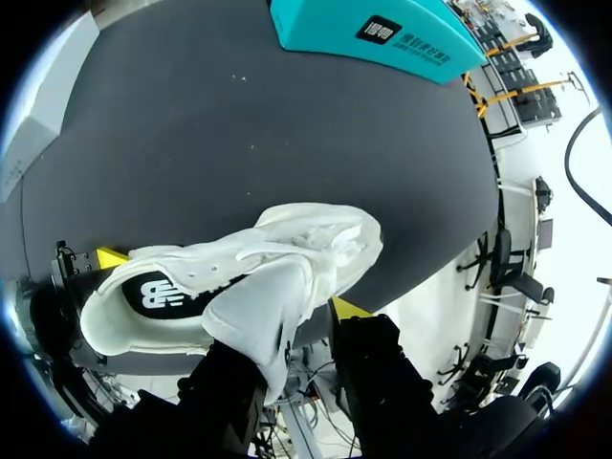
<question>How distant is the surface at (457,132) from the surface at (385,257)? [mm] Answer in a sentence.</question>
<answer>The distance separating the surface at (385,257) and the surface at (457,132) is roughly 365 mm.</answer>
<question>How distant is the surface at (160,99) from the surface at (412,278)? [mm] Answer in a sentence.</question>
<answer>The distance separating the surface at (412,278) and the surface at (160,99) is roughly 448 mm.</answer>
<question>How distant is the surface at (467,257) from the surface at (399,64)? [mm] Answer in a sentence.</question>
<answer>The distance separating the surface at (399,64) and the surface at (467,257) is roughly 2023 mm.</answer>
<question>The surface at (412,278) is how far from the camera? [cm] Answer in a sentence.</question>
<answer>The camera is separated from the surface at (412,278) by 29.0 cm.</answer>
